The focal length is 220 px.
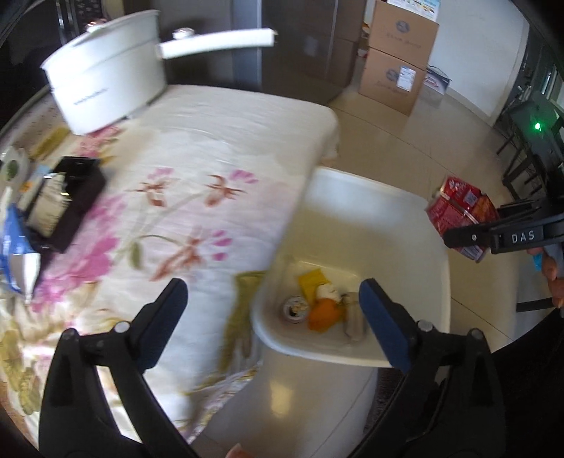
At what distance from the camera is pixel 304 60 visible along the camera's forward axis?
0.479 m

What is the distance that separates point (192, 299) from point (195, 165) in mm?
134

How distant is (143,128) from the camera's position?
9.95 inches

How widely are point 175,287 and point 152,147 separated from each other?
0.672ft

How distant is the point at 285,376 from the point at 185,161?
41.2 cm

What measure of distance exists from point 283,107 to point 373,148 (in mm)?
580

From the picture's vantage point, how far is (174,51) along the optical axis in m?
0.252

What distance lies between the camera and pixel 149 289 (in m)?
0.134

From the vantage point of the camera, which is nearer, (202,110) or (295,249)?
(202,110)

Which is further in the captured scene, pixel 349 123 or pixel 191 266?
pixel 349 123

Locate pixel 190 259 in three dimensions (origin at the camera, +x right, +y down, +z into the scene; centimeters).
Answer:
(-6.0, 2.7, 14.9)

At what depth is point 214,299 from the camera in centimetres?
13.3

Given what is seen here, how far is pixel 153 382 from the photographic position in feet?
0.318

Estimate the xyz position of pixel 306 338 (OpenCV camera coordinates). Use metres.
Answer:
(0.061, 0.209, 0.346)

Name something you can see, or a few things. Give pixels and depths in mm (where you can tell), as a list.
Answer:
- white pot (106, 88)
- floral tablecloth (212, 148): 219 mm

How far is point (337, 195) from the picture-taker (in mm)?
296

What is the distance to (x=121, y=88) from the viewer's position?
0.731ft

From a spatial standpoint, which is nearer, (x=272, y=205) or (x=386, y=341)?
(x=386, y=341)
